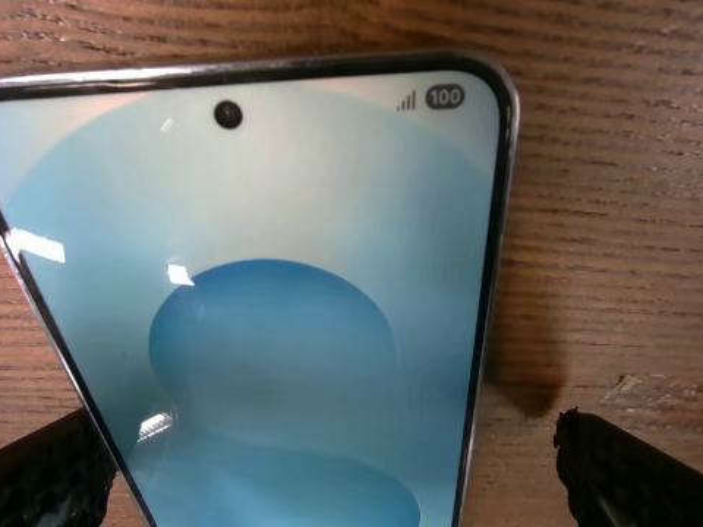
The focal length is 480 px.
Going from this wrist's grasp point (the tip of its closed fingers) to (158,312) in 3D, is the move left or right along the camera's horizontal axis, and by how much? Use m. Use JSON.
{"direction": "left", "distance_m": 0.028}

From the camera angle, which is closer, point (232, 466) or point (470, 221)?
point (470, 221)

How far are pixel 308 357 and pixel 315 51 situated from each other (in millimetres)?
47

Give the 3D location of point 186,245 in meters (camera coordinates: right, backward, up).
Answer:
(-0.024, -0.068, 0.003)

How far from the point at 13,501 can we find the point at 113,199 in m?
0.05

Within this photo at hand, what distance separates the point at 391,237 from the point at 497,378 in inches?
1.75

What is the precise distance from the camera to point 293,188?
64 mm

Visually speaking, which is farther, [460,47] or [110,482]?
[110,482]

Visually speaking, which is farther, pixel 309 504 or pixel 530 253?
pixel 309 504

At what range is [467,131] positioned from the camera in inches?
2.46

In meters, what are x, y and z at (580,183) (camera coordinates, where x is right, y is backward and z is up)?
(0.036, -0.074, 0.012)

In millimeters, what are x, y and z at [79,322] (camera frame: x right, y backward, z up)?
(-43, -74, -9)

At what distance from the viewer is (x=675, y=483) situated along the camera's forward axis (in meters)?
0.07

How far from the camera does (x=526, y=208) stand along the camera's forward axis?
0.08 meters

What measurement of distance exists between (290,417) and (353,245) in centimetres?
3.7

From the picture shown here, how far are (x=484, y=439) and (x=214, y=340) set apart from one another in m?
0.07

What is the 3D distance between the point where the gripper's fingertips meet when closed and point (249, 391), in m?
0.02

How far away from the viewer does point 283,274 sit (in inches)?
2.78

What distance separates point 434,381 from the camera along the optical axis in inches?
3.32

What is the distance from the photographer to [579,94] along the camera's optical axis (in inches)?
2.63

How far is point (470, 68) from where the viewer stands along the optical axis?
0.202 ft

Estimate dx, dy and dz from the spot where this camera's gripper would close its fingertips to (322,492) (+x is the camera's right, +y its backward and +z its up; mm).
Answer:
(-4, -3, -14)

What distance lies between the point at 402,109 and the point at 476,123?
0.034 feet

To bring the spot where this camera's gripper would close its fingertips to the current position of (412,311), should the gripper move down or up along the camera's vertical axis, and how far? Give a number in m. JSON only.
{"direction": "up", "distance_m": 0.026}

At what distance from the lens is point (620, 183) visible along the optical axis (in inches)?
2.93
